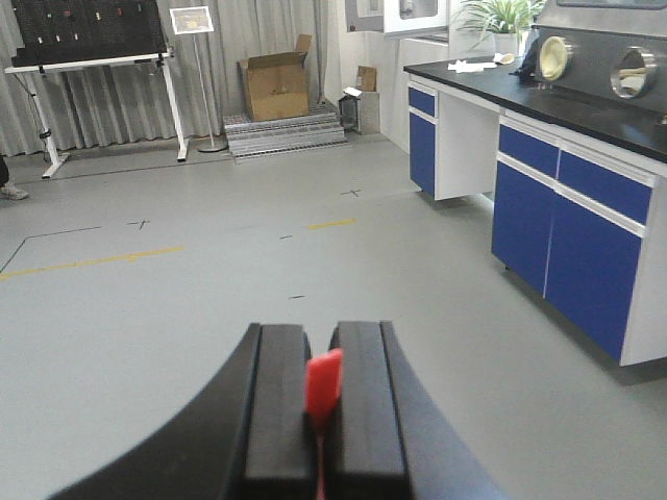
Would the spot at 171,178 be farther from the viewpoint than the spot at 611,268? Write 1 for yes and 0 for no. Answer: 1
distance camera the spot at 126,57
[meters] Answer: 3.80 m
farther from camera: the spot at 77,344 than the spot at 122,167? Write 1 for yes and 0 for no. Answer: 0
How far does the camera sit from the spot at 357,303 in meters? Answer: 2.08 m
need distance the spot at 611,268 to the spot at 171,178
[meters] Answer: 2.99 m
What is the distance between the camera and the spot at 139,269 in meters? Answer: 2.49 m
